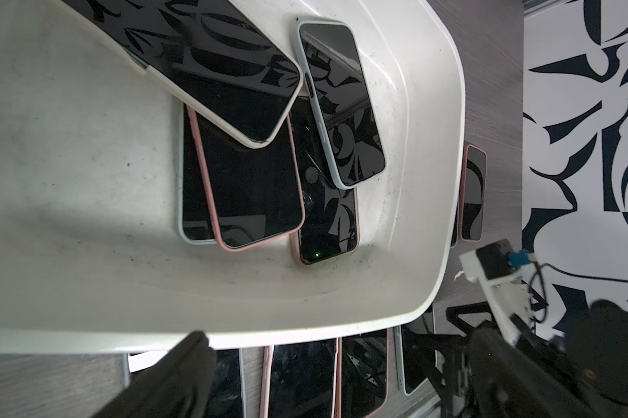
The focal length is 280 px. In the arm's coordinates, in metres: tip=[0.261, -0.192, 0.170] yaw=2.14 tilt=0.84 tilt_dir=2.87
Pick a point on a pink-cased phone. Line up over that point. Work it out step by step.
Pink-cased phone: pixel (193, 113)
Going straight down, the gripper lands at: (208, 272)
Gap right in the picture: about -0.018 m
Gap up in the picture: about 0.105 m
Picture right, in the arm's axes = (cos(yaw), sin(yaw)) = (cos(2.14), sin(2.14)) = (-0.539, 0.842)
Picture up, in the arm's axes = (-sin(yaw), cos(yaw)) = (-0.842, -0.539)
Move = gap right * picture right + gap up * picture up = -0.018 * (-0.539, 0.842) + 0.105 * (-0.842, -0.539) = (-0.079, -0.072) m
New position = tip + move = (0.261, -0.192) + (-0.079, -0.072) = (0.182, -0.264) m
Length of the move = sqrt((-0.079)^2 + (-0.072)^2) = 0.107 m
Lined up before moving (within 0.02 m)? 0.107 >= 0.02, so no
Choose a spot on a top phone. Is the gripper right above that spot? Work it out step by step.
Top phone: pixel (327, 53)
Going straight down, the gripper lands at: (208, 272)
Gap right in the picture: about 0.099 m
Gap up in the picture: about 0.185 m
Picture right, in the arm's axes = (cos(yaw), sin(yaw)) = (cos(2.14), sin(2.14)) = (-0.539, 0.842)
Picture up, in the arm's axes = (-sin(yaw), cos(yaw)) = (-0.842, -0.539)
Move = gap right * picture right + gap up * picture up = 0.099 * (-0.539, 0.842) + 0.185 * (-0.842, -0.539) = (-0.209, -0.016) m
New position = tip + move = (0.261, -0.192) + (-0.209, -0.016) = (0.052, -0.208) m
Length of the move = sqrt((-0.209)^2 + (-0.016)^2) = 0.210 m
Lined up (within 0.02 m)? 0.210 >= 0.02, so no
